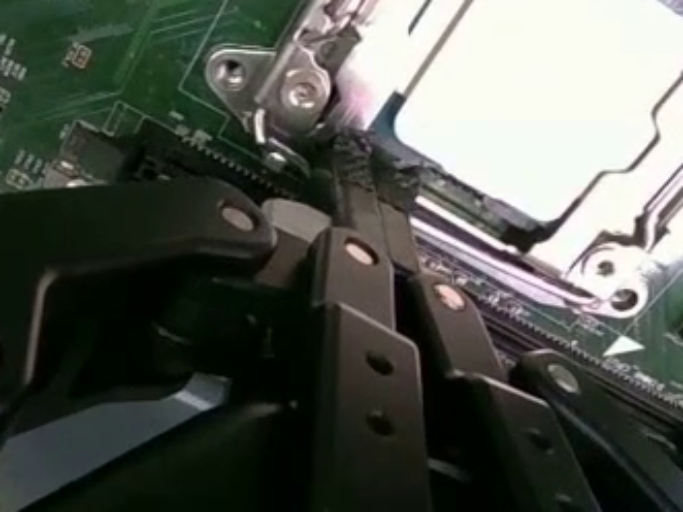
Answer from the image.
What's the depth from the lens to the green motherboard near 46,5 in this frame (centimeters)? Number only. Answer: 14.1
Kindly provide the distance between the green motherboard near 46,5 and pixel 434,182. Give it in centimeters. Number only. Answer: 7.7
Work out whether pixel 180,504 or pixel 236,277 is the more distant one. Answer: pixel 236,277
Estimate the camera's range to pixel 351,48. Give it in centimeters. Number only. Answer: 14.1
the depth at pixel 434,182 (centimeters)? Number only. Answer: 15.7
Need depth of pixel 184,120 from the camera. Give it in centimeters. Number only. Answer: 15.2
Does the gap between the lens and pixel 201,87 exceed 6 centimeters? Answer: Yes
